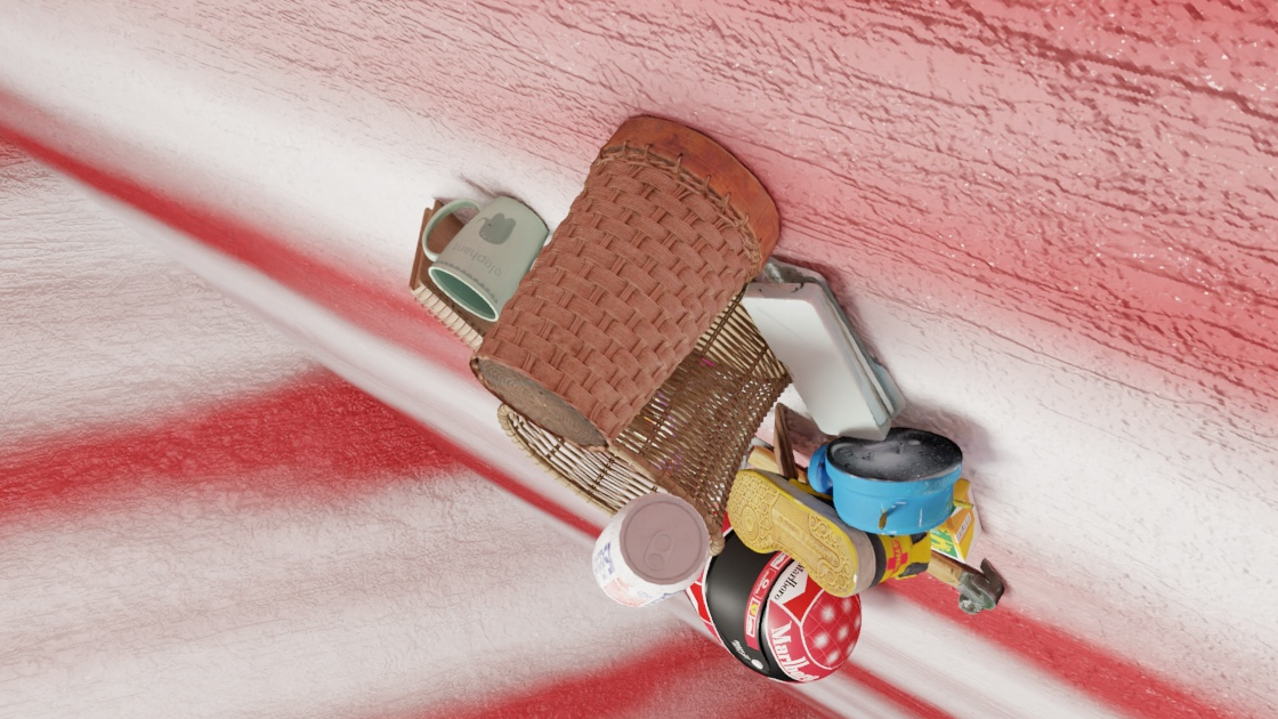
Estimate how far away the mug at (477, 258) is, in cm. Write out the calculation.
Endpoints: (517, 199), (451, 300)
Physical size ≈ 12.0 cm
Apparent size = √((517 - 451)² + (300 - 199)²) = 121 px
Focal length ≈ 1050 px
Depth = focal length × physical size / apparent size = 1050 × 12.0 / 121 = 104.1 cm
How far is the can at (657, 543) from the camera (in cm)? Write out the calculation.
Endpoints: (592, 550), (709, 550)
Physical size ≈ 9.2 cm
Apparent size = 709 - 592 = 117 px
Depth = focal length × physical size / apparent size = 1050 × 9.2 / 117 = 82.6 cm
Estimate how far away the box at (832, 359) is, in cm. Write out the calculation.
Endpoints: (764, 264), (883, 439)
Physical size ≈ 17.5 cm
Apparent size = √((883 - 764)² + (439 - 264)²) = 212 px
Depth = focal length × physical size / apparent size = 1050 × 17.5 / 212 = 86.7 cm
